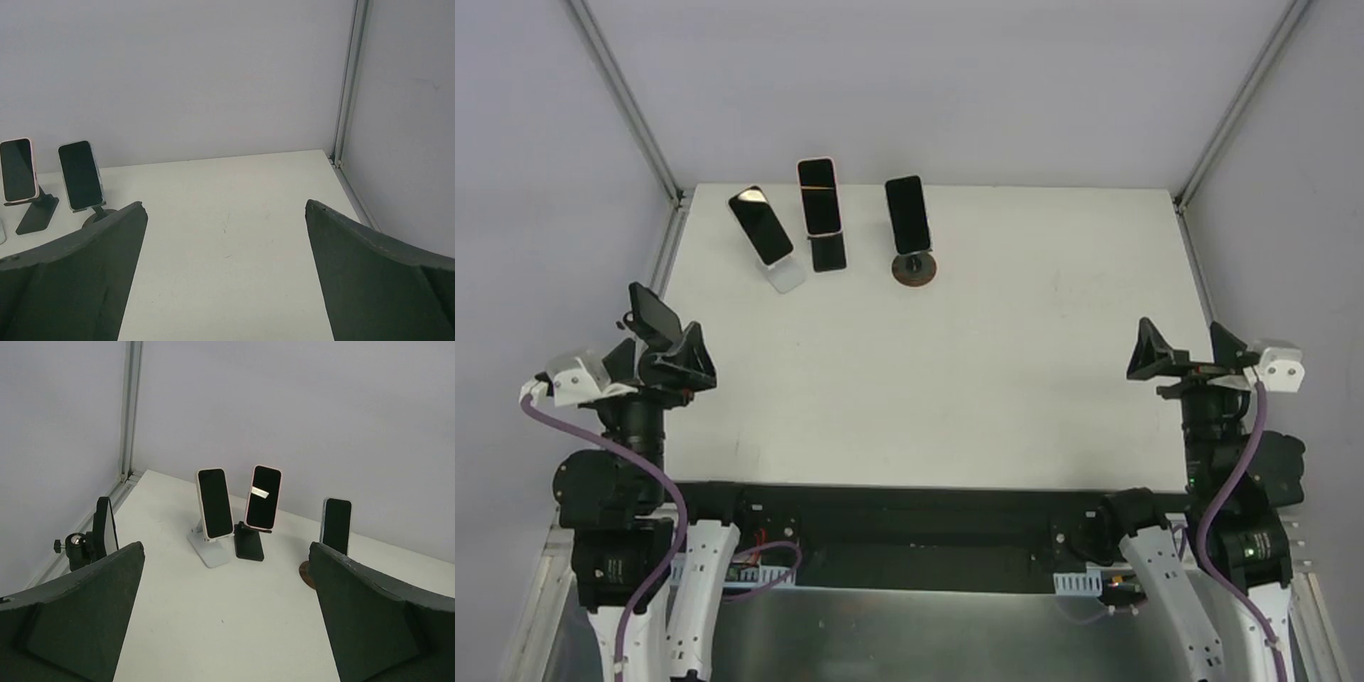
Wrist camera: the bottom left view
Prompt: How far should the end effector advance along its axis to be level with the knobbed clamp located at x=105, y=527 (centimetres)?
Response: Approximately 10.4 cm.

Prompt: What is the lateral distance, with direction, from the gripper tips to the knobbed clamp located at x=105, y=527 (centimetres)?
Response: Close to 13.7 cm left.

